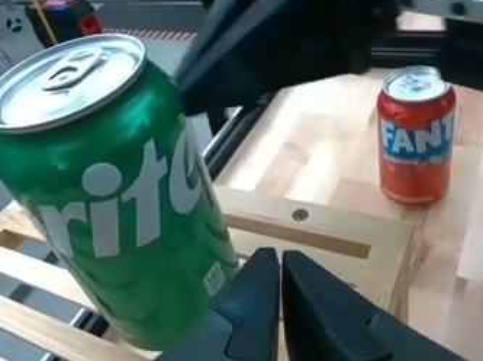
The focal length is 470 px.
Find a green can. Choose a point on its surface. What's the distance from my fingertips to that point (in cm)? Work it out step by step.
Where the fingertips would meet: pixel (279, 269), depth ≈ 11.0 cm
Green can: pixel (95, 154), depth ≈ 13.2 cm
Forward = object depth - fingertip depth = 13.2 - 11.0 = 2.2 cm
Right of the fingertips ≈ -5.0 cm
Down from the fingertips ≈ -2.8 cm
Distance = √(forward² + right² + down²) = √(2.2² + (-5.0)² + (-2.8)²) = 6.1 cm
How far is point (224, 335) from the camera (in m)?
0.065
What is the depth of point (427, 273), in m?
0.399
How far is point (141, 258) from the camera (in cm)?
15.6
